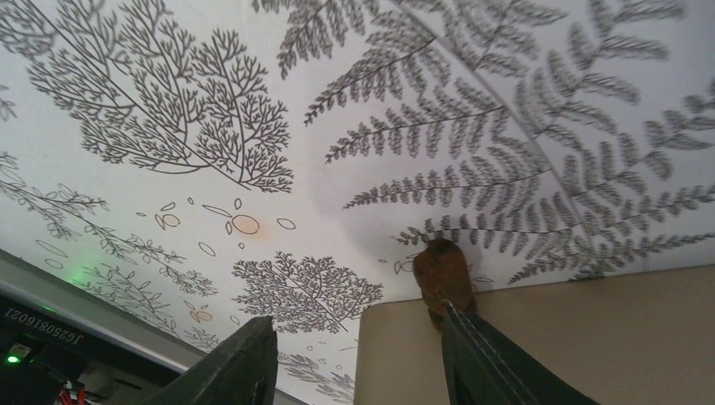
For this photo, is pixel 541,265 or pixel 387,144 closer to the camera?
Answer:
Pixel 387,144, it seems.
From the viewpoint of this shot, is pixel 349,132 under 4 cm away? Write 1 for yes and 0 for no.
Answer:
0
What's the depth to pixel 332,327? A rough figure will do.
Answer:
The camera is 16 cm from pixel 332,327.
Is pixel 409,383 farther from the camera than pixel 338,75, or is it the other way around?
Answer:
Pixel 409,383 is the farther one.
